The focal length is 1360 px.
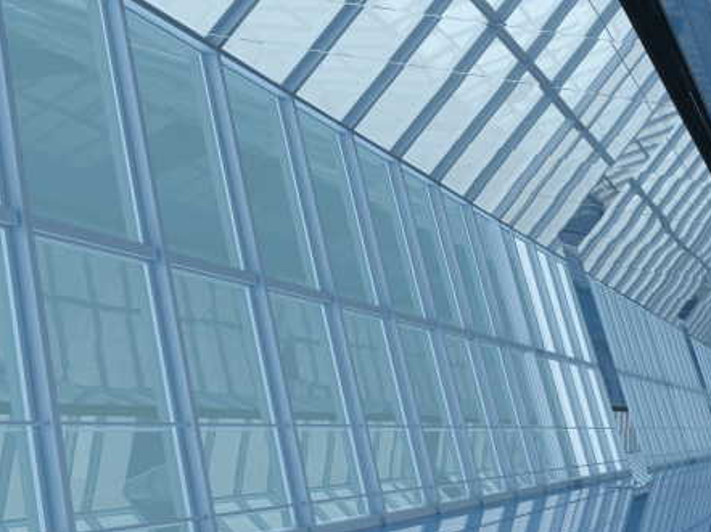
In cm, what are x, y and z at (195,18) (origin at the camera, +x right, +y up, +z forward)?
(-144, 222, 1218)

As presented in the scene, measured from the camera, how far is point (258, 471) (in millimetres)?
32384

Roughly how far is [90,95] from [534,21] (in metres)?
33.4

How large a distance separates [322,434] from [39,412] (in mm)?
22592

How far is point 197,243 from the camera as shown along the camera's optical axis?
119ft

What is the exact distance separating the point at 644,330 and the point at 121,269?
15.4 m

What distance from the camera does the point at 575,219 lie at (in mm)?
21834

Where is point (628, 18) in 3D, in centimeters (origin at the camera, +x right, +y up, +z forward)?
(179, 161, 877)

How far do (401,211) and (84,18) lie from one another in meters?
26.6

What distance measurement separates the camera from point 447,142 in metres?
16.4

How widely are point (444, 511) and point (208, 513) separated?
6.34 m

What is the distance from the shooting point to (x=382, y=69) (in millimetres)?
12648

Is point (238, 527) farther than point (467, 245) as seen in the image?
No

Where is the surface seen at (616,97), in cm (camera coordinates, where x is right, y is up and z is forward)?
(222, 142, 1146)

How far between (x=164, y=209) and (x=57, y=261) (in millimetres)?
4018

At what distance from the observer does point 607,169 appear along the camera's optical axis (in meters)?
15.7

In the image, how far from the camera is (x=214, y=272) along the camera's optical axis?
12206mm

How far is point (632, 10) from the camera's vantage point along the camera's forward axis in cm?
904

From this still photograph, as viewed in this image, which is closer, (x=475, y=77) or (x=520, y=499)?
(x=475, y=77)

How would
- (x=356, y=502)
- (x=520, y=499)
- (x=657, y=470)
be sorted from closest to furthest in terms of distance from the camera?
(x=520, y=499), (x=356, y=502), (x=657, y=470)

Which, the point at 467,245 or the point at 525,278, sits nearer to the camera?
the point at 525,278

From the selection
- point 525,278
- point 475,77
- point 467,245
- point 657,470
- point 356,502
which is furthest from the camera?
point 467,245

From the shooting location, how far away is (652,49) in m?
10.0
